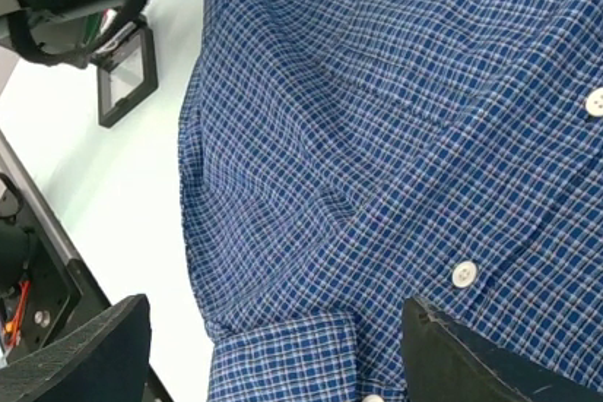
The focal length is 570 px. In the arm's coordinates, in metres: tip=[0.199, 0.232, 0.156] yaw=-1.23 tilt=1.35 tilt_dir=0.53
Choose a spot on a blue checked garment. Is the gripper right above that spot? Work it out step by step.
Blue checked garment: at (411, 43)
Where the gripper would land: (472, 375)
Error right in the image ≈ -0.006 m
Error up in the image ≈ 0.176 m
Image right, in the arm's axes = (cos(yaw), sin(yaw)) = (cos(-1.23), sin(-1.23)) = (0.334, -0.942)
Image up, in the arm's axes = (-sin(yaw), cos(yaw)) = (0.942, 0.334)
Move = error right × image right + error up × image up = -0.006 × (0.334, -0.942) + 0.176 × (0.942, 0.334) = (0.164, 0.064) m
Goal = tip + move = (0.199, 0.232) + (0.164, 0.064) = (0.363, 0.296) m
Length of the move = √(0.164² + 0.064²) = 0.176 m
Lined up (within 0.02 m)? 0.176 ≥ 0.02, so no
